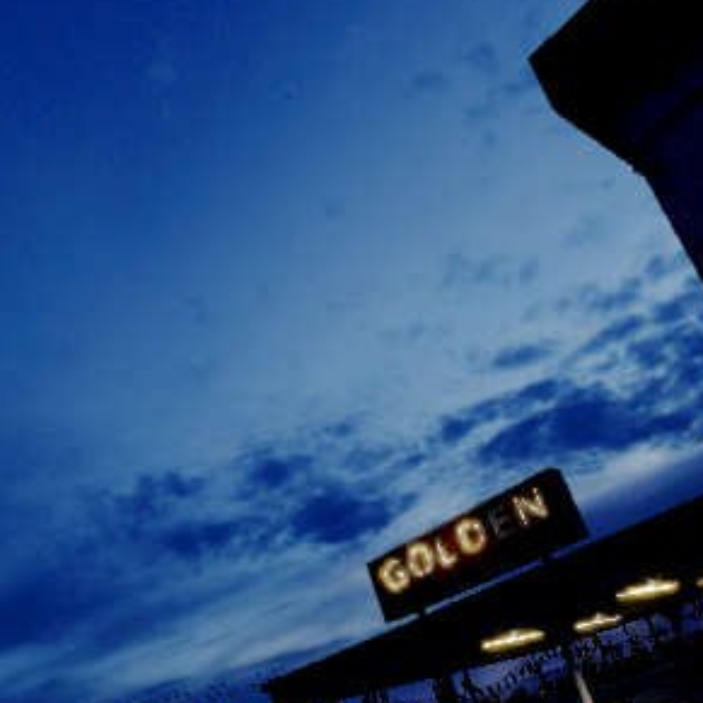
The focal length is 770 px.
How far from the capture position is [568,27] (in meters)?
2.16

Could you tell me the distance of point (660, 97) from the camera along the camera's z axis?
2.06 m

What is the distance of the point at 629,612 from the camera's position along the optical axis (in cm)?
2511

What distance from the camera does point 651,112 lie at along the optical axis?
207 cm

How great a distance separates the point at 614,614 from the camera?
895 inches

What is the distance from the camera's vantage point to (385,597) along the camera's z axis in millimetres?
18362
